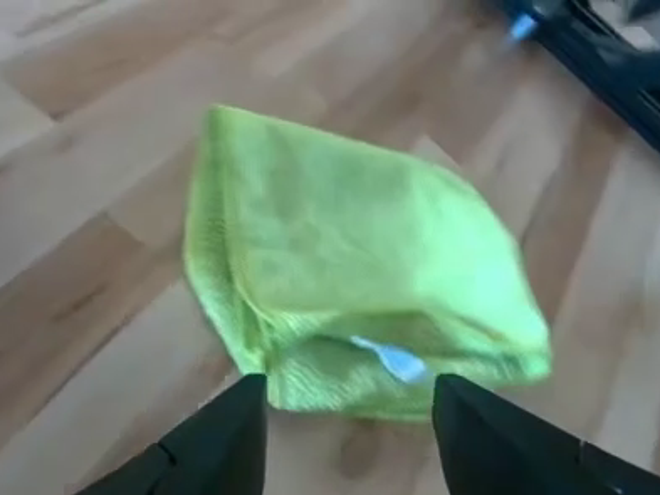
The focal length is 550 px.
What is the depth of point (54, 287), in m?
0.22
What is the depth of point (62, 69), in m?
0.26
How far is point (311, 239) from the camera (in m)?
0.26
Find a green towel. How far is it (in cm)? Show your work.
Position in the image: (356, 252)
Edge pixels: (184, 243), (543, 315)
Apparent span = sqrt((543 - 184)^2 + (315 - 243)^2) = 366 px
Physical span ≈ 19.1 cm
Distance = focal length * physical span / apparent span = 550 * 19.1 / 366 = 28.7 cm
